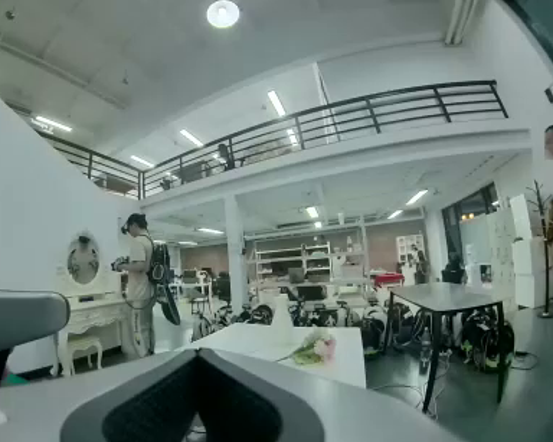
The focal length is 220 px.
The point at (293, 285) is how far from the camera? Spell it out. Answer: eleven feet
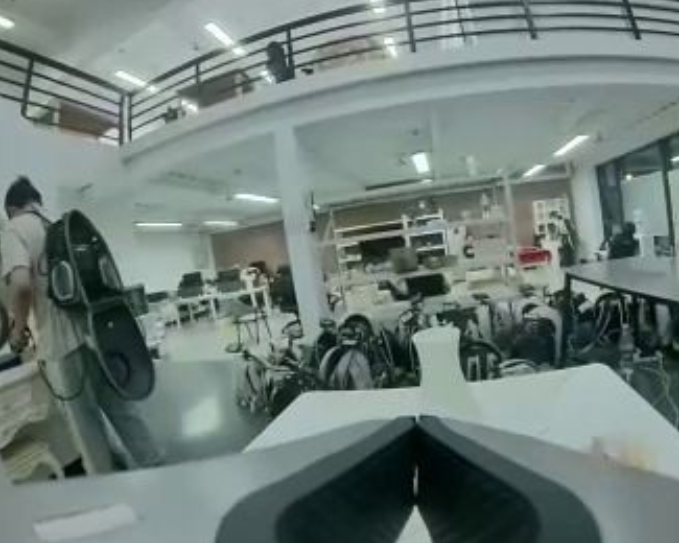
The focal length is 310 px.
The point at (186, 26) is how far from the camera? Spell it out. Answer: sixteen feet
